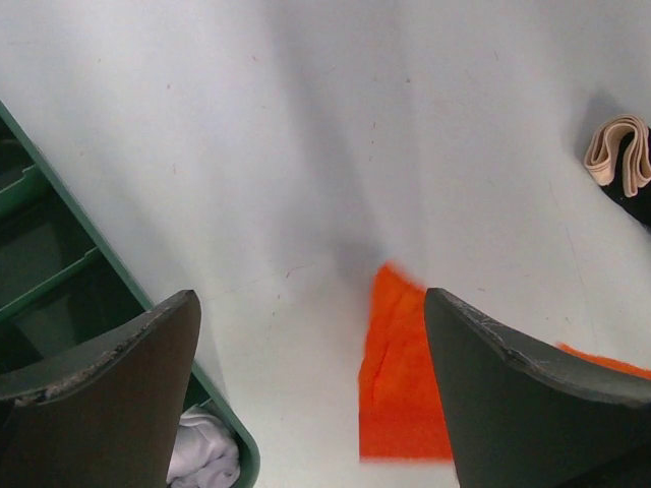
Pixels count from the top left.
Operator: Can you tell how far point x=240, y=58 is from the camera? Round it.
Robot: Approximately 15in.
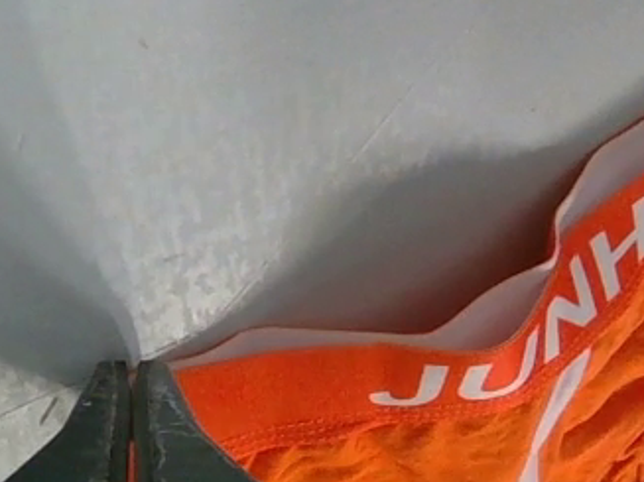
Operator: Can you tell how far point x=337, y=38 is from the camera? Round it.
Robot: Approximately 5in.
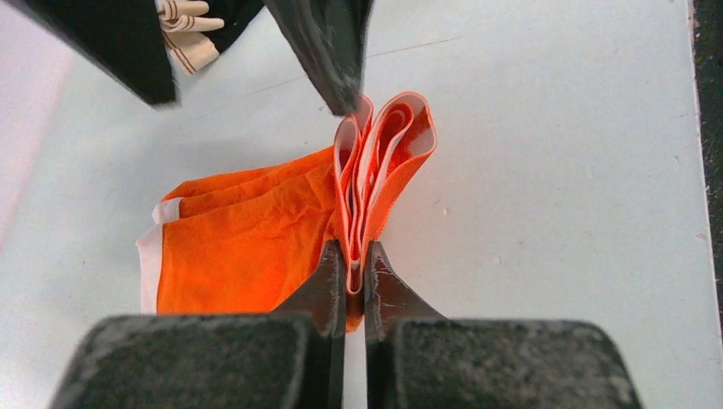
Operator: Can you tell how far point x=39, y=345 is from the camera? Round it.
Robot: Approximately 14in.
